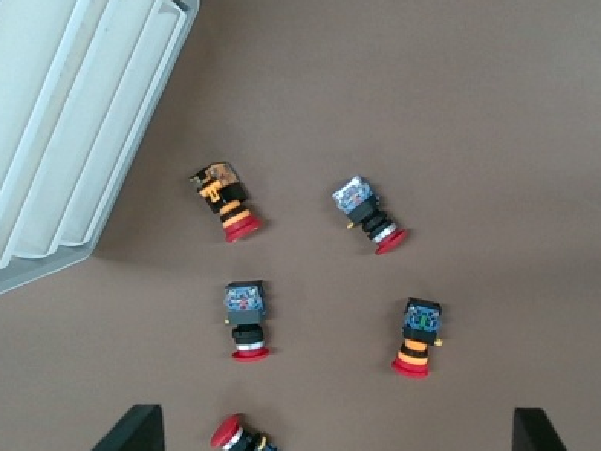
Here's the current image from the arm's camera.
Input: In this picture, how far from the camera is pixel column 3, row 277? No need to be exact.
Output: 19 in.
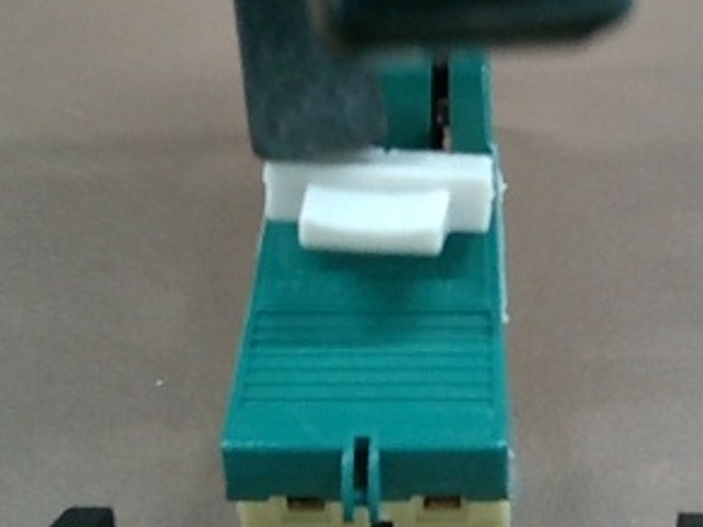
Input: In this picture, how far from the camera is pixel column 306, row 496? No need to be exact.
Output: 6 in.
